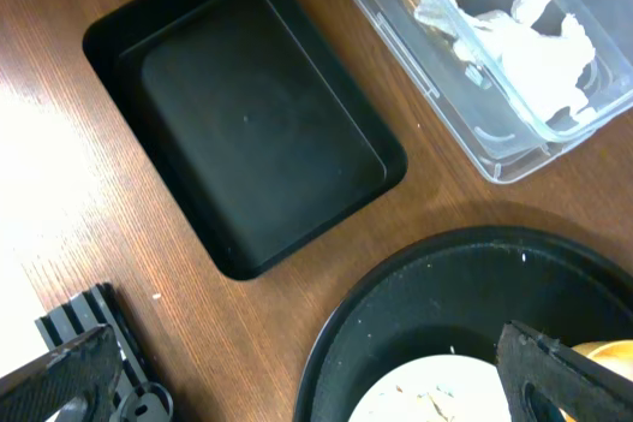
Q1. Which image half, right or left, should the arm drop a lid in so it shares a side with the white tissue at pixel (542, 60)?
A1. right

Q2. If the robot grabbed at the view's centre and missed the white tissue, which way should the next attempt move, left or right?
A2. right

